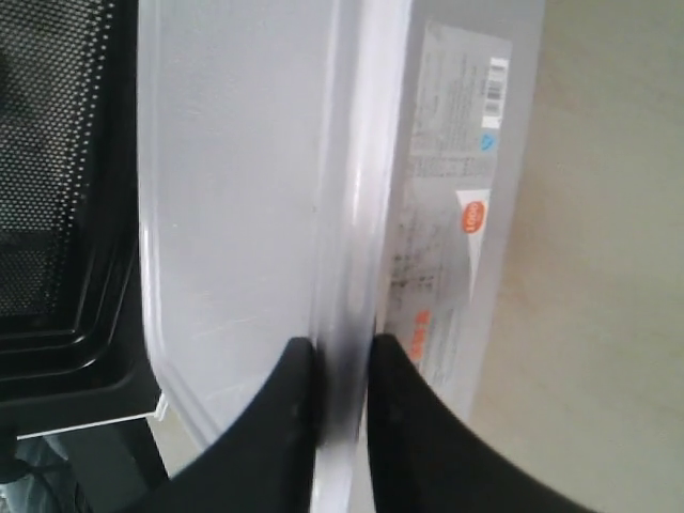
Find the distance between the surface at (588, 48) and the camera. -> It's about 14.7 cm away.
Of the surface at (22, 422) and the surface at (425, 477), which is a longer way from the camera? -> The farther one is the surface at (22, 422).
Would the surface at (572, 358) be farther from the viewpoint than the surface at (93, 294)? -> nope
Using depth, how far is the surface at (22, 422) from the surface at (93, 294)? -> That's roughly 7.2 cm.
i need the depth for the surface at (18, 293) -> Depth: 25.3 cm.
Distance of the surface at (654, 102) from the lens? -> It's about 13.5 cm away.
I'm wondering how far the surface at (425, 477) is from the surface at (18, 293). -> Around 24.8 cm.
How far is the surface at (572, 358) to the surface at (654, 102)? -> Roughly 7.2 cm in a straight line.
